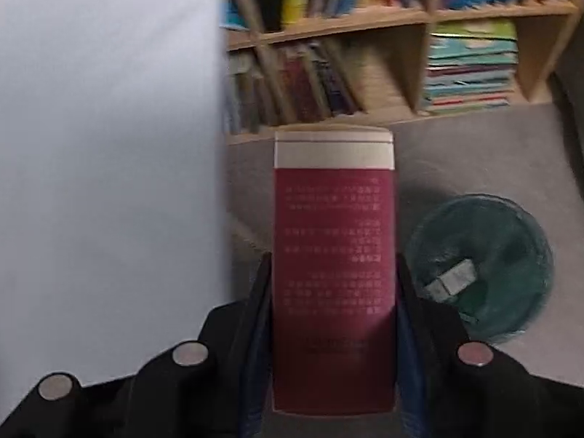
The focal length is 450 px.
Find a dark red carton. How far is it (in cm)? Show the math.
Position in the image: (334, 264)
Edges: (272, 271), (395, 271)
Apparent span = 395 - 272 = 123 px
Physical span ≈ 2.7 cm
Depth = focal length · physical span / apparent span = 450 · 2.7 / 123 = 9.9 cm
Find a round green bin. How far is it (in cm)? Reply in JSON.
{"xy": [505, 250], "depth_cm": 76.9}
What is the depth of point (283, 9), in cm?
68.3
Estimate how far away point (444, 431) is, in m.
0.063
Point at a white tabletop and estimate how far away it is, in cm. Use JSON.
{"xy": [25, 118], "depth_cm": 23.8}
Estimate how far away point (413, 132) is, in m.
1.045
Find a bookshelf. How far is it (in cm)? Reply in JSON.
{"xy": [404, 18], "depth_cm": 71.3}
